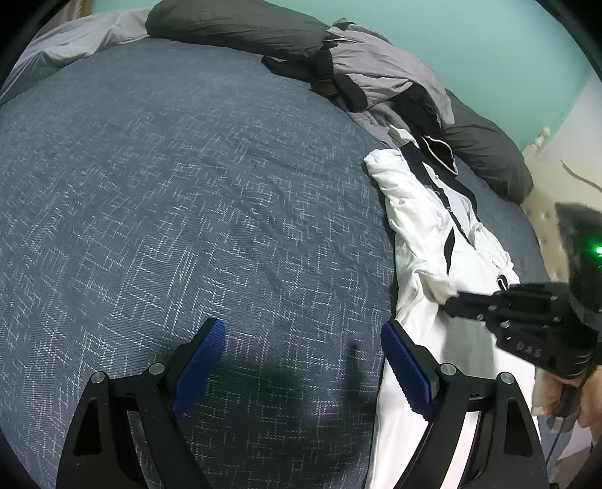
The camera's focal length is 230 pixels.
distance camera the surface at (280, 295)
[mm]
I'd estimate 144 mm.
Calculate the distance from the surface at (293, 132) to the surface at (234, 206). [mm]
Roughly 162 mm.
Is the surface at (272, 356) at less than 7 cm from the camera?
nope
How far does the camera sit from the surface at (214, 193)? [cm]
Depth: 16.6 cm.
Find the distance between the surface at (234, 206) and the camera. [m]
Around 0.167 m.
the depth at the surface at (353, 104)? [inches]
Its depth is about 15.6 in.
